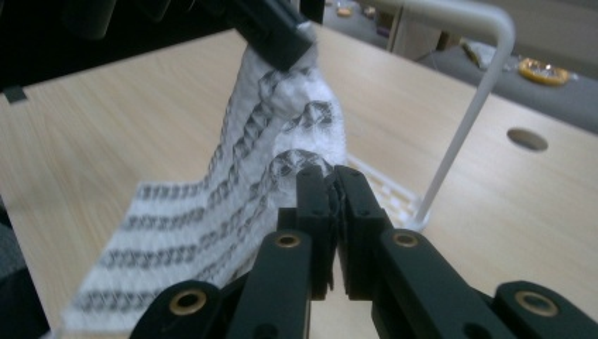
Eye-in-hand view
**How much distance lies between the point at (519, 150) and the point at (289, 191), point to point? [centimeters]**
The distance is about 37.6 cm.

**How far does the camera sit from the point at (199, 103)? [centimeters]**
43.1 cm or so.

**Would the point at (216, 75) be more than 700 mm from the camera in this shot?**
Nope.

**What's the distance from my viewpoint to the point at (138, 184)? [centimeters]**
That's 31.9 cm.

